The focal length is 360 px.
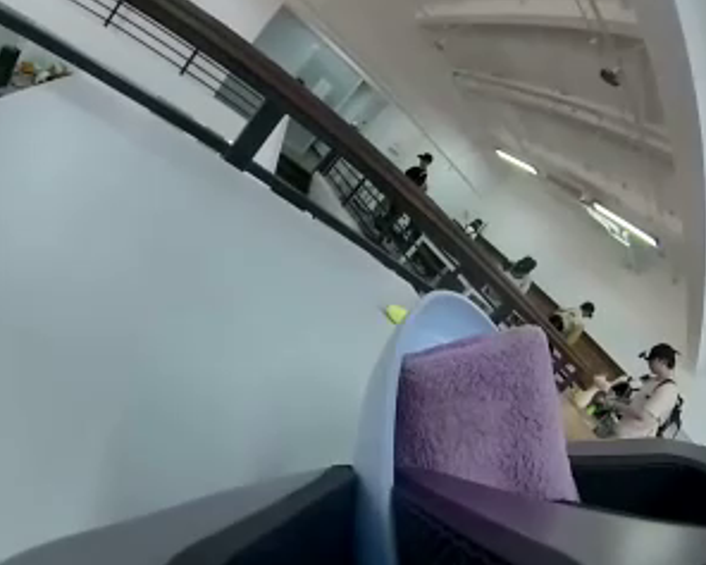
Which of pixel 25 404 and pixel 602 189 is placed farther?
pixel 602 189

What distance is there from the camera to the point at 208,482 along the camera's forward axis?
0.213 meters

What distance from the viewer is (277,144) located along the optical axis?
441.8 centimetres

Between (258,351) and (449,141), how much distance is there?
696.9cm

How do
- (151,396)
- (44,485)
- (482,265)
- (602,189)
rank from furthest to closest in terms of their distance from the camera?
(602,189) → (482,265) → (151,396) → (44,485)

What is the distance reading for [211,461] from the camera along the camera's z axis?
0.228 metres

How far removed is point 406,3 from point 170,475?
7.060 metres

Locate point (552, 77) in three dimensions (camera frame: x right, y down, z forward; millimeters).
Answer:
(2718, -2833, 4218)

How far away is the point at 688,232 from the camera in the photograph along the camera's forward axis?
199.5 centimetres

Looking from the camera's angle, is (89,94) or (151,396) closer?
(151,396)

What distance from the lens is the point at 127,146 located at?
0.482 meters

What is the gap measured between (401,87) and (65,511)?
7251 mm

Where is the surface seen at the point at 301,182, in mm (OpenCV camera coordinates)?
(-890, -1745, 6124)

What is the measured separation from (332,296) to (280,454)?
0.357 meters

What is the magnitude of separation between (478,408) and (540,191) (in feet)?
22.259

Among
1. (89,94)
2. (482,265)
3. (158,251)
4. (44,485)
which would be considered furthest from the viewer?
(482,265)

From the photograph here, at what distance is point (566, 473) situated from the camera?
10.4 cm

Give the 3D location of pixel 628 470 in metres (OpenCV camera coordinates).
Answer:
(0.115, 0.078, 0.118)

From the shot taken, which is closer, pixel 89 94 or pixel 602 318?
pixel 89 94

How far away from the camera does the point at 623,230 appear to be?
183.34 inches

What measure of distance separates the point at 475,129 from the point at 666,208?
3608 mm

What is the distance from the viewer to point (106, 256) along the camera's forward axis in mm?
297

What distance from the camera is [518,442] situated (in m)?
0.101
